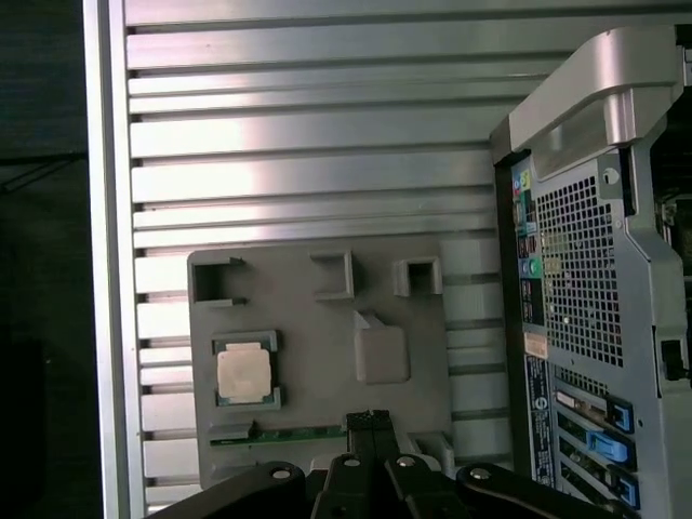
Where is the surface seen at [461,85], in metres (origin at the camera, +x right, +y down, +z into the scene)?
(0.106, -0.160, 0.385)

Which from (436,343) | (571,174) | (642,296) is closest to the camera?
(642,296)

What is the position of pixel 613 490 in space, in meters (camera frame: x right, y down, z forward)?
(0.158, 0.133, 0.249)

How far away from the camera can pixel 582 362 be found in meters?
0.27

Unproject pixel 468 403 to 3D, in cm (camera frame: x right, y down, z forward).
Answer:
(10.9, 12.3, 37.5)

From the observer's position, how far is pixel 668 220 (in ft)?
1.18

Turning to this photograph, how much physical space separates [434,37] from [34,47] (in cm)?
137.3

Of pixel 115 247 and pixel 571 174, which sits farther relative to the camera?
pixel 115 247

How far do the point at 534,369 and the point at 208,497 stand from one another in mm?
330

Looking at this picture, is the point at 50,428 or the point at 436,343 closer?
the point at 436,343

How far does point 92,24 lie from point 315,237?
0.909 feet

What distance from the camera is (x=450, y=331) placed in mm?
378

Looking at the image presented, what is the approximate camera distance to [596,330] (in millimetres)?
258

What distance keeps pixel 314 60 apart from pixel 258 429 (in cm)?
32.8

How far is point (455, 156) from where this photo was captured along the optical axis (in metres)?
0.38

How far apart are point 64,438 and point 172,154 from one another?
3.866 feet

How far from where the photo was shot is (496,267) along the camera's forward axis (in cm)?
38.0

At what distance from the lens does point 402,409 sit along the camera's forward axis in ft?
1.21

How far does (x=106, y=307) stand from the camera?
1.220 feet

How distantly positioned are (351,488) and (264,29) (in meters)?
0.40

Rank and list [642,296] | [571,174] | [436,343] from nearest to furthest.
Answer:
1. [642,296]
2. [571,174]
3. [436,343]

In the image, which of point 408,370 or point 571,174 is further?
point 571,174

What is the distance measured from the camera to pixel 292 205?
1.242 ft
